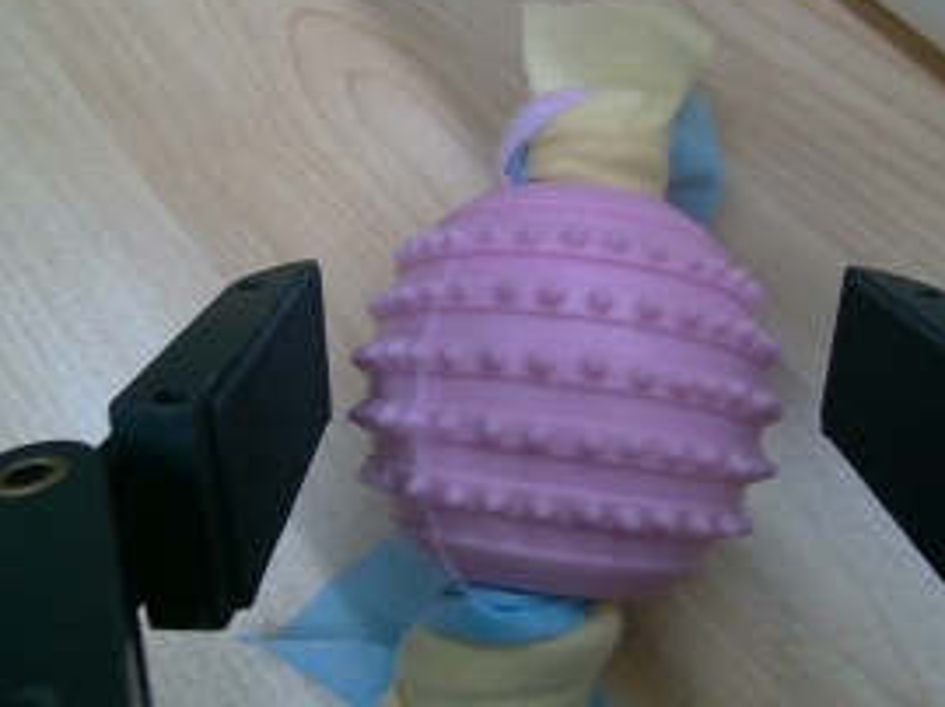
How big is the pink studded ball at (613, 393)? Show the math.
Actual size ≈ 4.4 cm
Opposite edges: (358, 364), (775, 413)
Size in pixels = √((775 − 358)² + (413 − 364)²) = 420 px
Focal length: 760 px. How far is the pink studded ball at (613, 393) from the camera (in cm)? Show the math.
Distance = focal length × actual size / size in pixels = 760 × 4.4 / 420 = 8.0 cm
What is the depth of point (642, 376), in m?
0.072
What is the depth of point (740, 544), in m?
0.126
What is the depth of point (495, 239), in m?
0.078
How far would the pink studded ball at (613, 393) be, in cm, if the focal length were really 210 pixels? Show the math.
Distance = focal length × actual size / size in pixels = 210 × 4.4 / 420 = 2.2 cm
